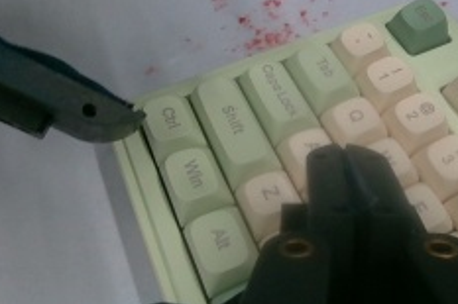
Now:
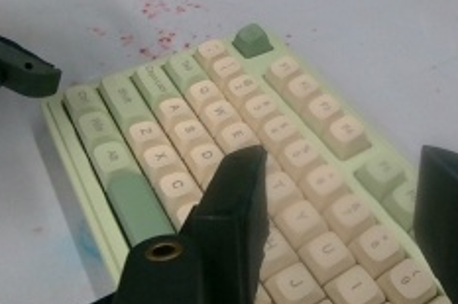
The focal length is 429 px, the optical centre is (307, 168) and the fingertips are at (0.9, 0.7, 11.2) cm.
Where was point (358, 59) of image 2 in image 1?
out of view
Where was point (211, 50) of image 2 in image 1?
[361, 41]
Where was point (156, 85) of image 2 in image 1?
[279, 100]
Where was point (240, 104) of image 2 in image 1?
[416, 149]
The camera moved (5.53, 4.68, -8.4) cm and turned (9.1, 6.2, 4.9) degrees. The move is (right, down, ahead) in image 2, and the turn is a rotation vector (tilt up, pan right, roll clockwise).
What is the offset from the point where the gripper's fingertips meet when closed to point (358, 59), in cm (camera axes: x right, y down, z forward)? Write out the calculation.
Same point in image 1: out of view, so can't triangulate
Depth by eye ≈ 31.8 cm
Right of the camera = (x - centre x) · depth / focal length = (358 - 307) · 31.8 / 429 = 3.8 cm
Down from the camera = (y - centre y) · depth / focal length = (59 - 168) · 31.8 / 429 = -8.1 cm
Offset = (right, down, depth) - fingertips = (3.8, -8.1, 31.8) - (0.9, 0.7, 11.2) = (2.9, -8.8, 20.6) cm
Would the fingertips close on that exact spot? no
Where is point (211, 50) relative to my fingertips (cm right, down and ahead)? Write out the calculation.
Same point in image 1: (361, 41)
Lens distortion: small
Corrected for the turn = (361, 41) rotated by (-9.1, -6.2, -4.9) degrees = (306, 111)
Parallax in x = 306 - 211 = 95 px
Pixels from centre = 306 - 307 = -1 px
Depth = (focal length · move right - pixels from centre · move ahead) / parallax = (429 · 5.53 - (-1) · (-8.4)) / 95 = (2372.37 - 8.4) / 95 = 2363.97 / 95 = 24.9 cm
Right of the camera = (x - centre x) · depth / focal length = (211 - 307) · 24.9 / 429 = -5.6 cm
Down from the camera = (y - centre y) · depth / focal length = (50 - 168) · 24.9 / 429 = -6.8 cm
Offset = (right, down, depth) - fingertips = (-5.6, -6.8, 24.9) - (0.9, 0.7, 11.2) = (-6.5, -7.5, 13.7) cm
Would the fingertips close on that exact spot? no
